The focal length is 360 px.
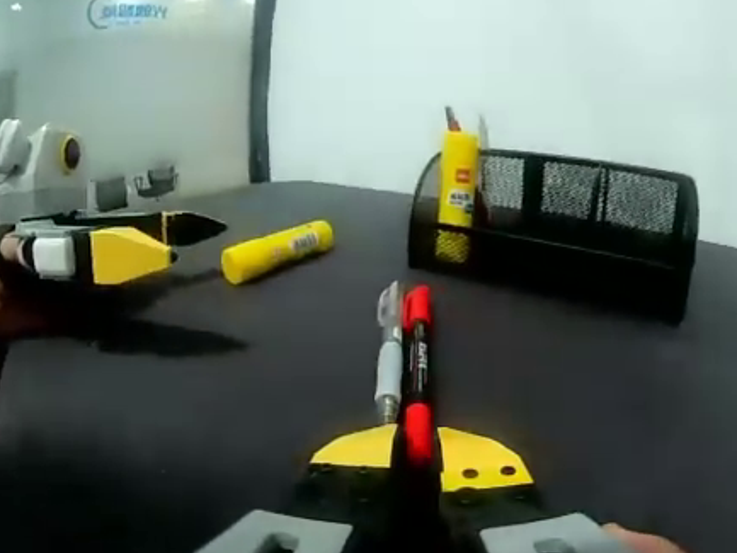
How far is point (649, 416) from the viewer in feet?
0.37

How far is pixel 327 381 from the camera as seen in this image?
16.4cm

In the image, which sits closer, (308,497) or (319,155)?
(308,497)

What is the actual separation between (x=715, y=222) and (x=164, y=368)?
2.154 ft

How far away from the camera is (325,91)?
31.45 inches

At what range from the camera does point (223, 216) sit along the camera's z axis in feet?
1.77

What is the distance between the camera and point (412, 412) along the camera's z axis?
131 mm

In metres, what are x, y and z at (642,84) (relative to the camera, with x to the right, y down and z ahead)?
(0.397, -0.291, 0.363)

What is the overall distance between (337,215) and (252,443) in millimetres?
419

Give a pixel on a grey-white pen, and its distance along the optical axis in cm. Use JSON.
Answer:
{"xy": [388, 349], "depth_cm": 17.0}

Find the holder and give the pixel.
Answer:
(598, 230)

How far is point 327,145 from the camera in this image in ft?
2.77

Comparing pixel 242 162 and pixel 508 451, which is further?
pixel 242 162

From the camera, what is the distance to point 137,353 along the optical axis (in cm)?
18.1

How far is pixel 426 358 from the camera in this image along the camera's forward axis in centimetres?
16.6

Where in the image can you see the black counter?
(734, 417)

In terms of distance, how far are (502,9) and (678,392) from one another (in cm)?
63.4

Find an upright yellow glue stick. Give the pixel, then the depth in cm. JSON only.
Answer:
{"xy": [460, 188], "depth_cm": 28.0}

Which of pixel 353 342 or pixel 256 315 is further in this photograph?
pixel 256 315

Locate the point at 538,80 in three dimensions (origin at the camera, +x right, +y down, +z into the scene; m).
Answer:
(0.268, -0.323, 0.477)

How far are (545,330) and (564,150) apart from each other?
429mm
